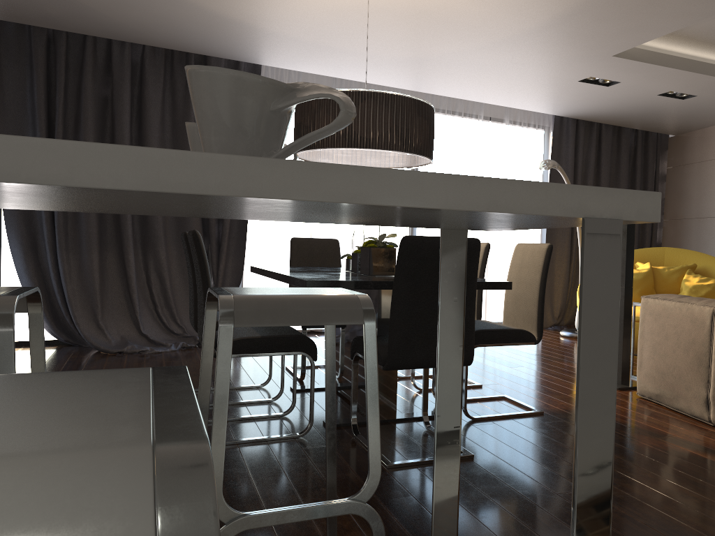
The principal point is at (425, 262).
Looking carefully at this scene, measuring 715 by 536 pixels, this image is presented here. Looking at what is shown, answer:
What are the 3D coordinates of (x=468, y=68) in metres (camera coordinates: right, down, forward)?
(0.38, -1.69, 5.39)

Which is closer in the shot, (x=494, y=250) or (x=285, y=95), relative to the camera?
(x=285, y=95)

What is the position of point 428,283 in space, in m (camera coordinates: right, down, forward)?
(0.01, 0.09, 2.56)

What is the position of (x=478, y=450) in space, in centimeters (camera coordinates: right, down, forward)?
(24, 86, 280)

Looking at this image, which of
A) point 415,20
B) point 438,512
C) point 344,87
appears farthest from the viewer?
point 344,87

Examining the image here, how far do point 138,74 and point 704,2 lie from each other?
4.45 m

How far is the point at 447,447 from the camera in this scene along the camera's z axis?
4.60 feet

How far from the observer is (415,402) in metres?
3.64

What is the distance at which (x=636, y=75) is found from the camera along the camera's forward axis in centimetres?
542

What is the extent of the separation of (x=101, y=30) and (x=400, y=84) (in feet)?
8.43

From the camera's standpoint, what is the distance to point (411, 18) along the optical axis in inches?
167

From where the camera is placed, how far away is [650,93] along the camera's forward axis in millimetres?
6034

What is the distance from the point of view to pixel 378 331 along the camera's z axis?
317 centimetres

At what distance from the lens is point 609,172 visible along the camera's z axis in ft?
25.2

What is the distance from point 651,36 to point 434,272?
2994 mm

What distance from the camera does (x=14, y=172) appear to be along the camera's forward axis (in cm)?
53

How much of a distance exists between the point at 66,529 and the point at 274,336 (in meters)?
2.61

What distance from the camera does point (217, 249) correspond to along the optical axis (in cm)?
565

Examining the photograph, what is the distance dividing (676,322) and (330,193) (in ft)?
10.9

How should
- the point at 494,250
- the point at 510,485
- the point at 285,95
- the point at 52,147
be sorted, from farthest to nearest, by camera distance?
the point at 494,250 → the point at 510,485 → the point at 285,95 → the point at 52,147

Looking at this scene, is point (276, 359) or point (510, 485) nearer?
point (510, 485)

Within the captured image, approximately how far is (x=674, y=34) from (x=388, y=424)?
3.87 meters

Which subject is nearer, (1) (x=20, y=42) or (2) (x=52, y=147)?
(2) (x=52, y=147)
